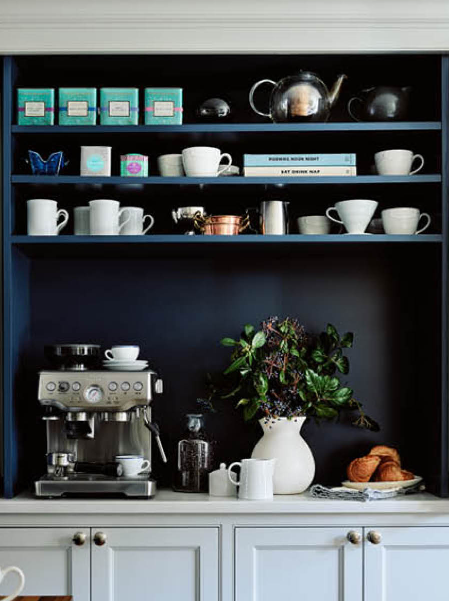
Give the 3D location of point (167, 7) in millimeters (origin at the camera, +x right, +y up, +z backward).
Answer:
(-162, 829, -2496)

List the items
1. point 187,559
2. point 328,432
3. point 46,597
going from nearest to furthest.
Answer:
point 46,597 → point 187,559 → point 328,432

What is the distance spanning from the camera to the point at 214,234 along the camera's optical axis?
2600 mm

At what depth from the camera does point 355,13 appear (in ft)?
8.28

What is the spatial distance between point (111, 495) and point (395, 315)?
1.13 m

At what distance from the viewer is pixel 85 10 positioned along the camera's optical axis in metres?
2.49

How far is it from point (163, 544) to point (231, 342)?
660mm

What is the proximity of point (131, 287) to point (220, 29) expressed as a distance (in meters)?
0.86

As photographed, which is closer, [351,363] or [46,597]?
[46,597]

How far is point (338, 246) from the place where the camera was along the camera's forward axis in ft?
8.86

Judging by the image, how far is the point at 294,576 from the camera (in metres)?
2.36

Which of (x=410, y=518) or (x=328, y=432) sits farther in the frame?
(x=328, y=432)

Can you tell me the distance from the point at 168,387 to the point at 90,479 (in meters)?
0.51

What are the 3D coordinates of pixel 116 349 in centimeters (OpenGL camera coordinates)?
(-33, -15, -260)

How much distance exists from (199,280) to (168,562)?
0.96m

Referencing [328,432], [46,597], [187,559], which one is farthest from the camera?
[328,432]

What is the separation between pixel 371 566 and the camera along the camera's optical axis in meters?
2.37

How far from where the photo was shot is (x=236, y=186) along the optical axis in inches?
103

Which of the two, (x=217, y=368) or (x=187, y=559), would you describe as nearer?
(x=187, y=559)

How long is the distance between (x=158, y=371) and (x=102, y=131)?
81 cm

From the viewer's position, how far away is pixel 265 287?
2876 millimetres

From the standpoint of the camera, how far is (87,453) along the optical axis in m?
2.59

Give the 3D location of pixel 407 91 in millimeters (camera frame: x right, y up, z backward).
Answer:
(549, 624, -2636)
